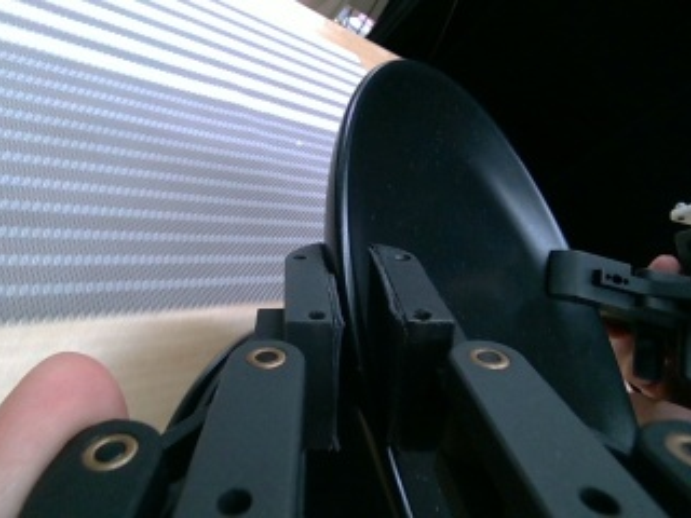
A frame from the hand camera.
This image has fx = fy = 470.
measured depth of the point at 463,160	215 mm
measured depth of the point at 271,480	48 mm
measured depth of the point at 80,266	181 mm
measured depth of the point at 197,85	302 mm
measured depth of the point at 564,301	242 mm
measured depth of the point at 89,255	186 mm
